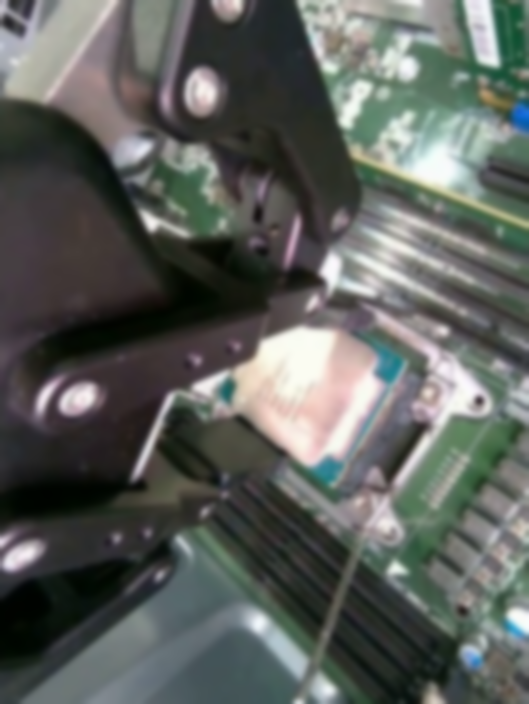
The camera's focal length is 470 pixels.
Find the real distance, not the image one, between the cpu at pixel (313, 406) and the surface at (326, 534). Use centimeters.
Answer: Roughly 6.4 centimetres
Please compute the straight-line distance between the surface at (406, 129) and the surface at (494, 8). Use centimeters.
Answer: Roughly 6.2 centimetres
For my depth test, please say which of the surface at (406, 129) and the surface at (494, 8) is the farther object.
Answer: The surface at (406, 129)
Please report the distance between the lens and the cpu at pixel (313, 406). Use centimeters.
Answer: Roughly 14.2 centimetres
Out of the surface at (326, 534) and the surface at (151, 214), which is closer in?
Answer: The surface at (326, 534)
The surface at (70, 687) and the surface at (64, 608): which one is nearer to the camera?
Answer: The surface at (64, 608)
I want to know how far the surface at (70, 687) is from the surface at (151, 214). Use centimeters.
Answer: Roughly 19.4 centimetres
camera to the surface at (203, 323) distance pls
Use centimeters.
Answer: Roughly 7.7 centimetres
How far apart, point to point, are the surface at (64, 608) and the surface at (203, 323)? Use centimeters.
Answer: Roughly 6.6 centimetres
